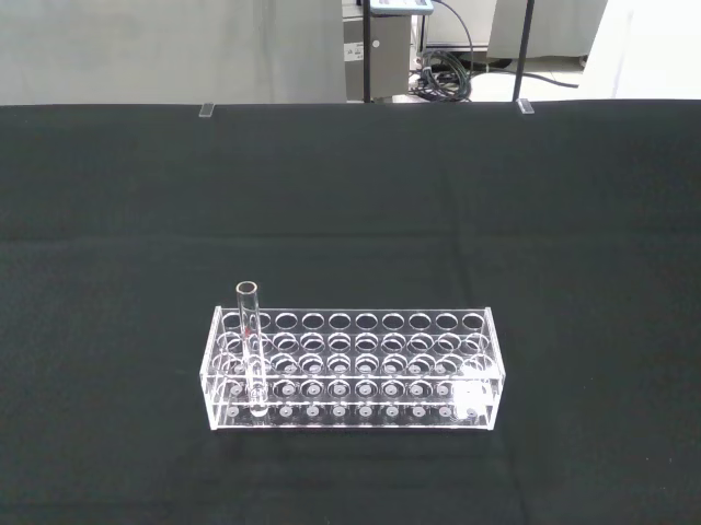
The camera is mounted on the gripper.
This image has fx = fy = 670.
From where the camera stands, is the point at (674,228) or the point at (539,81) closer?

the point at (674,228)

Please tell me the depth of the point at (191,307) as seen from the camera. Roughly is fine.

roughly 72 cm

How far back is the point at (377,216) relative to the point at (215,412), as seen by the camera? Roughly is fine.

roughly 26 cm

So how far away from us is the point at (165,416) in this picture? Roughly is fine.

roughly 61 cm

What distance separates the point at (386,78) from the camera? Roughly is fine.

roughly 240 cm

